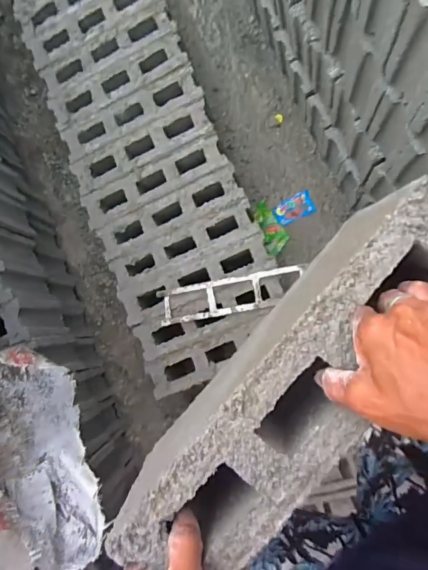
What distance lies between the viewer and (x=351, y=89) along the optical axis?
83.8cm

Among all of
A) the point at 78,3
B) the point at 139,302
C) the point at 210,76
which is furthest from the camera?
the point at 210,76

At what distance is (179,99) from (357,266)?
0.945 meters

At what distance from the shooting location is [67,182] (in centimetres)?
144.4

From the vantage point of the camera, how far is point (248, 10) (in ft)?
4.460

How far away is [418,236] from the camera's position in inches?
12.72

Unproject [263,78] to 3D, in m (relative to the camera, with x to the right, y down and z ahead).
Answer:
(0.158, -0.667, 1.352)

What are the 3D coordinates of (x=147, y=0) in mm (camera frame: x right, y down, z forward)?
(-183, -774, 1139)

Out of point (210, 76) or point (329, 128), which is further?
point (210, 76)

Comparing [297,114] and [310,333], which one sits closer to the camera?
[310,333]

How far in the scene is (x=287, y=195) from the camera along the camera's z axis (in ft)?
4.277

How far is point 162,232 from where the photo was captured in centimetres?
110.2

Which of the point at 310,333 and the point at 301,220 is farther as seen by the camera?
the point at 301,220

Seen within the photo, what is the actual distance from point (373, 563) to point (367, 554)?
0.047 feet

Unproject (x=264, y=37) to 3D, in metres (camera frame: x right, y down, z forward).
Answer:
(0.159, -0.782, 1.320)

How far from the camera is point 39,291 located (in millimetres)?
1074

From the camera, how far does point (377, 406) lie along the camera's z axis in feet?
0.916

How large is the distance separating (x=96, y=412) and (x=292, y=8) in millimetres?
1049

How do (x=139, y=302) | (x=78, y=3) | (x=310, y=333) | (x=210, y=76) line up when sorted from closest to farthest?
(x=310, y=333)
(x=139, y=302)
(x=78, y=3)
(x=210, y=76)

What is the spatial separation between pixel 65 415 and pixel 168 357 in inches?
13.81

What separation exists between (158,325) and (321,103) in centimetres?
70.9

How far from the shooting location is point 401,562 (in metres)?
0.500

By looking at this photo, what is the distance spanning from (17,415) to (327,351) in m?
0.587
